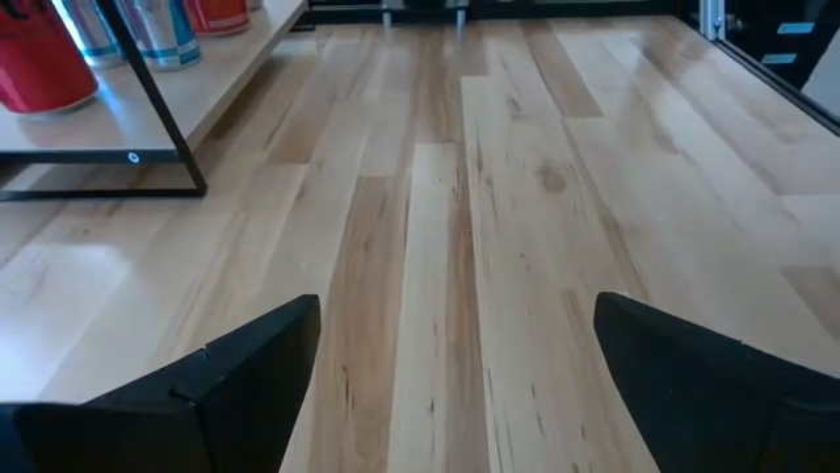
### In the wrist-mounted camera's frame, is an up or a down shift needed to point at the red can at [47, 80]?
up

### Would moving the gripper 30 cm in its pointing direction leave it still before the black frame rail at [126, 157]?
no

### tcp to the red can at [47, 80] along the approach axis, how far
24.6 cm

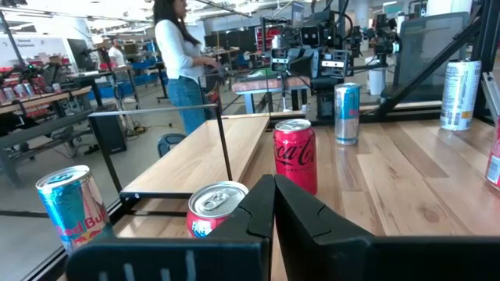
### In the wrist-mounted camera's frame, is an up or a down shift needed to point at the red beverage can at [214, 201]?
down

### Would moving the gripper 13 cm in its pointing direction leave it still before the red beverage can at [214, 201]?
no

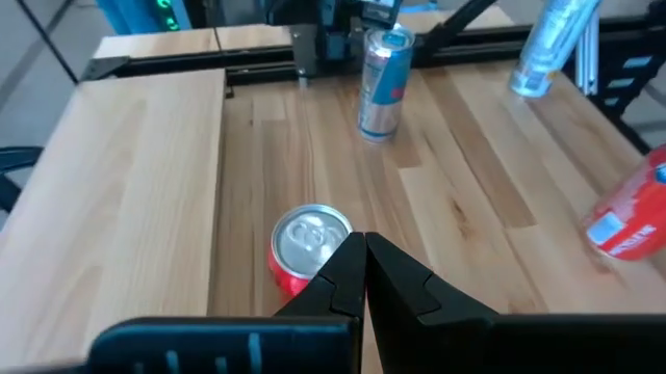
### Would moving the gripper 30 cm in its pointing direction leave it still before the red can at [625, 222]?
no

